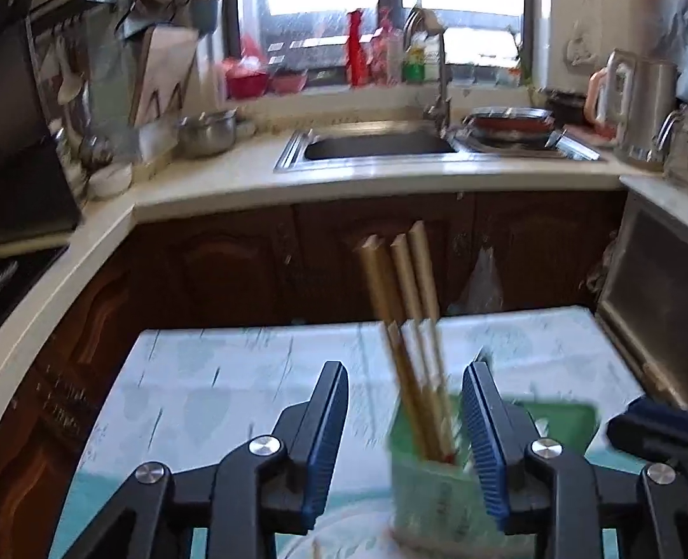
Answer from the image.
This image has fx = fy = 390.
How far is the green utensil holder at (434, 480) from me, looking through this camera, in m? Roughly 0.190 meters
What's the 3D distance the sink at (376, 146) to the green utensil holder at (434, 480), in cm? Roughly 90.8 centimeters
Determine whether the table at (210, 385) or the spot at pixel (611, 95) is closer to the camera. The table at (210, 385)
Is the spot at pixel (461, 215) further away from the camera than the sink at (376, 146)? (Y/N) N
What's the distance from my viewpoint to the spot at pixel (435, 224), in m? Roughly 0.790 meters
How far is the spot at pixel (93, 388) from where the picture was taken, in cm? Roughly 60.7 centimeters
